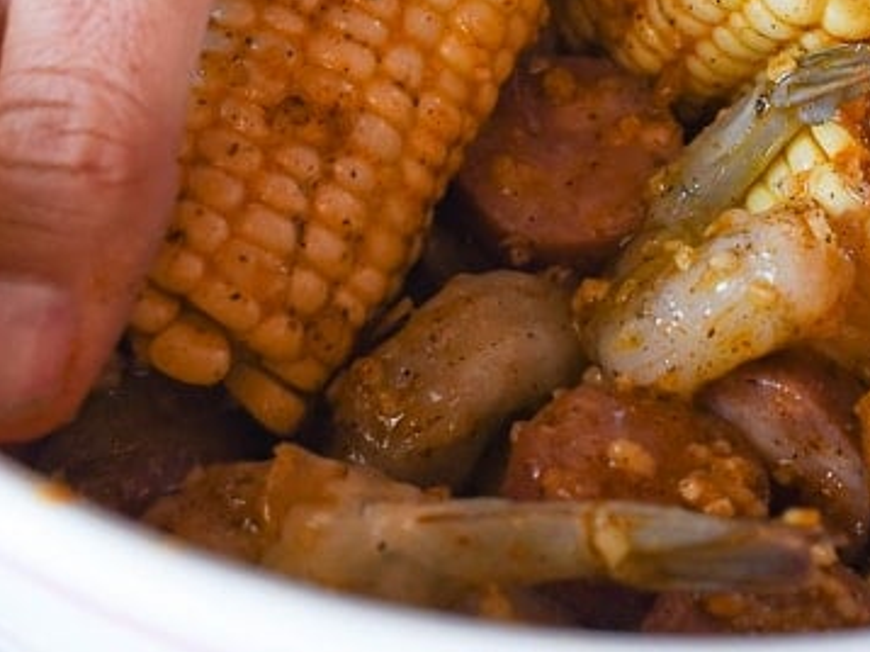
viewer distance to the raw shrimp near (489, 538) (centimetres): 46.7
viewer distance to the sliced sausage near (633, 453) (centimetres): 50.1
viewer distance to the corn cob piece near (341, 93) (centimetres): 53.6
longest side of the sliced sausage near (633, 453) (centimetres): 3.5
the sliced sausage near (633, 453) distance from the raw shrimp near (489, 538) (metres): 0.039
